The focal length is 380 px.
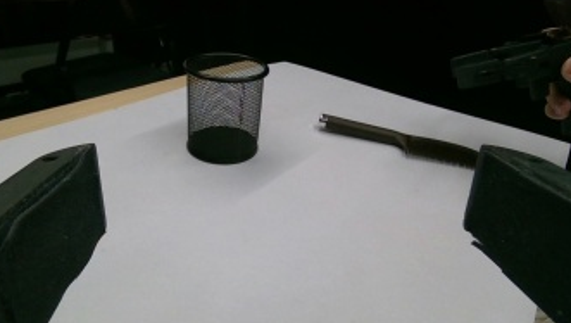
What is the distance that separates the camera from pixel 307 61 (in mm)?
1509

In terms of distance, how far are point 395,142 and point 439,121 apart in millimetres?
138

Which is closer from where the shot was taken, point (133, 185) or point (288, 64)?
point (133, 185)

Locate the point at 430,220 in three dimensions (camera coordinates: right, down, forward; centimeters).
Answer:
(13.7, 5.6, 36.7)

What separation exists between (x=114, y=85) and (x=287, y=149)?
886 mm

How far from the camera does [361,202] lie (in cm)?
37.9

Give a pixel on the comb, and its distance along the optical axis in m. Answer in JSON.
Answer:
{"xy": [402, 139], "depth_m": 0.488}

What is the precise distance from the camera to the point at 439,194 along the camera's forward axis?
0.408 m

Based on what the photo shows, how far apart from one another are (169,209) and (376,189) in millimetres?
213

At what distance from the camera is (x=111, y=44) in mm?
1692

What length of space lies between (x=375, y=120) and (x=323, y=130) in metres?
0.098

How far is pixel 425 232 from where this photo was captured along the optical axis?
1.149 feet

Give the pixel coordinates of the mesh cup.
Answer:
(225, 109)

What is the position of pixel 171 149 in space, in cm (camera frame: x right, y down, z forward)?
(-13.1, -1.4, 42.2)

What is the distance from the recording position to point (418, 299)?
28.1 cm

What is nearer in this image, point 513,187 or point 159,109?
point 513,187

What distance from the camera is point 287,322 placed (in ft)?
0.821

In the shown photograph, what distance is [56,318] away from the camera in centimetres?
22.7

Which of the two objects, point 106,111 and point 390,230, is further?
point 106,111
